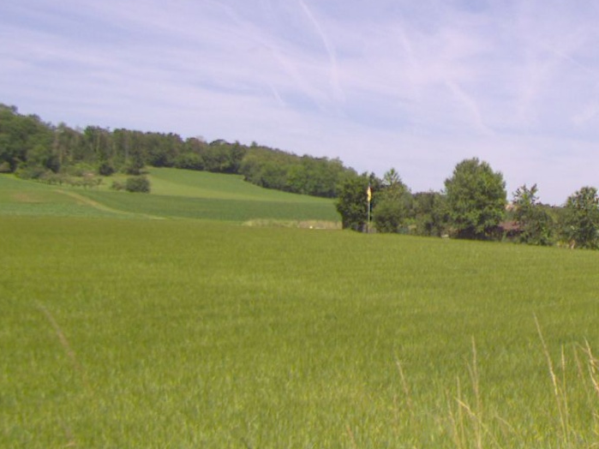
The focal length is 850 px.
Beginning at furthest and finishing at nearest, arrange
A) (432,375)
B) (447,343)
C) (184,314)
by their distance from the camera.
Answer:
(184,314) > (447,343) > (432,375)

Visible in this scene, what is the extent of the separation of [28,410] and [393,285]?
67.7 ft

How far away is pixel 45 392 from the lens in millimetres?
13291

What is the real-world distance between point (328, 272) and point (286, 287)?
6.04 meters

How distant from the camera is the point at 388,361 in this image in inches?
632

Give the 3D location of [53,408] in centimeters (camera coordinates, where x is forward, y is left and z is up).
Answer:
(1241, 331, -245)

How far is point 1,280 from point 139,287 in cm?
443

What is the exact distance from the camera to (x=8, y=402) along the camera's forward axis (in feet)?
42.9

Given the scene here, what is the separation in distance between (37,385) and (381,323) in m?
9.49

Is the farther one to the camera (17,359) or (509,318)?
(509,318)

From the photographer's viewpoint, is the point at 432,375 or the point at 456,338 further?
the point at 456,338

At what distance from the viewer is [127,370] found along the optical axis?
1508 cm

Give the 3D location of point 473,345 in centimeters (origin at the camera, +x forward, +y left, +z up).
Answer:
(1768, -370, -248)

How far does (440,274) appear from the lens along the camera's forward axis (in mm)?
37502

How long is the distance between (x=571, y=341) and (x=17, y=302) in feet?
47.3

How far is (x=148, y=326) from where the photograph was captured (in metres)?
20.1

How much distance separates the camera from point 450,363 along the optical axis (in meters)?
15.6

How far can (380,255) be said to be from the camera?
46.0m

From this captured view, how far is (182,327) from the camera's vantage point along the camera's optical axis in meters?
20.3

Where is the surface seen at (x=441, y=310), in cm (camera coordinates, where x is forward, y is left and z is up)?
(2466, -420, -244)

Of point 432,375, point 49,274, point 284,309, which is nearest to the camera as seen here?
point 432,375

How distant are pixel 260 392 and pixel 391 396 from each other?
6.80 feet

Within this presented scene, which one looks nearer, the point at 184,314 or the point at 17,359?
the point at 17,359
